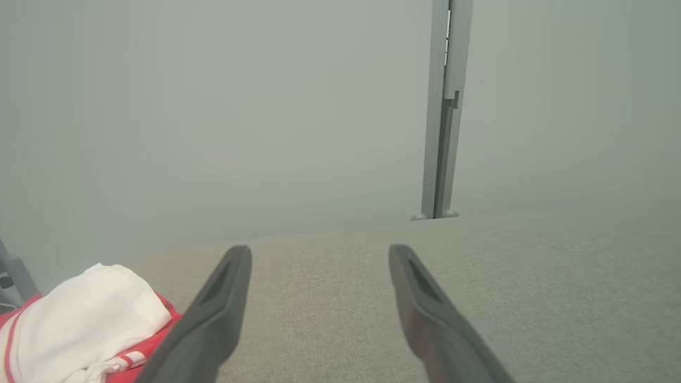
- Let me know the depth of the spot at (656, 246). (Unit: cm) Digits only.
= 39.4
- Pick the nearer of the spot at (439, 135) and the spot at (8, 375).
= spot at (8, 375)
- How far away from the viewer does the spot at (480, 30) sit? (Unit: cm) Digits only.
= 68.4
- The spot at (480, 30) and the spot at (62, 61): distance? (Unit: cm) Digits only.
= 76.2
